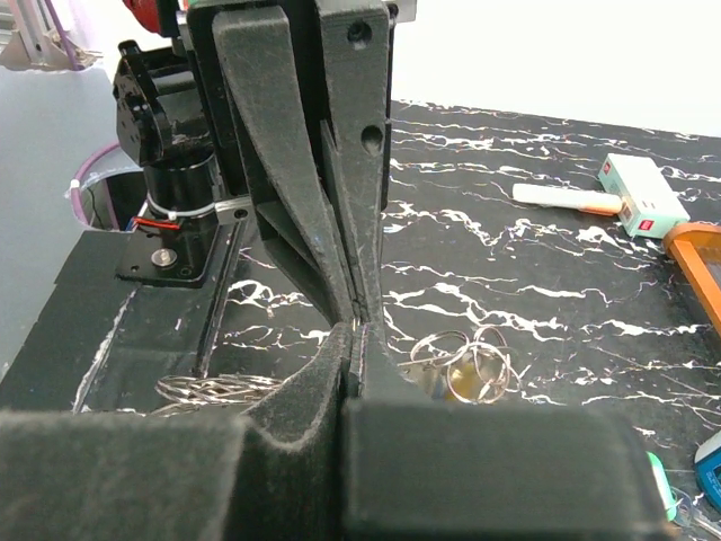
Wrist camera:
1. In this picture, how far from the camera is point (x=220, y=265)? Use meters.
0.423 m
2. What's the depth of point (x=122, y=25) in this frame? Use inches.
25.5 in
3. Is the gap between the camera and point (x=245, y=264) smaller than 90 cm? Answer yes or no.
Yes
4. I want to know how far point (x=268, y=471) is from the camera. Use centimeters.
4.5 cm
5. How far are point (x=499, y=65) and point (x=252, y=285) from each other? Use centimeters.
48.0 cm
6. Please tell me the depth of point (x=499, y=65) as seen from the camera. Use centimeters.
66.5 cm
